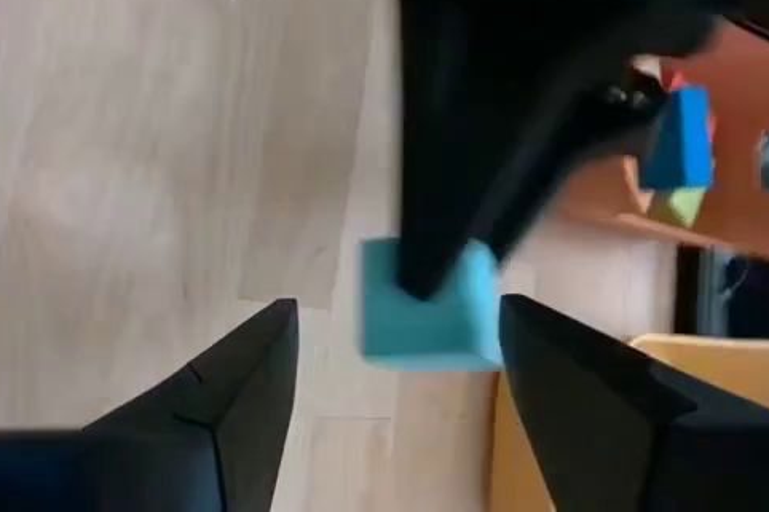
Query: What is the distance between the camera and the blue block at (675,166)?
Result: 309 mm
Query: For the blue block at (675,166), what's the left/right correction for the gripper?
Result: 189 mm right
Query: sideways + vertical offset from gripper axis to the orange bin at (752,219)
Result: 279 mm right / 66 mm down
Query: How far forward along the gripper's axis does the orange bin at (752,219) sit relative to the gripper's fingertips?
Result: 247 mm
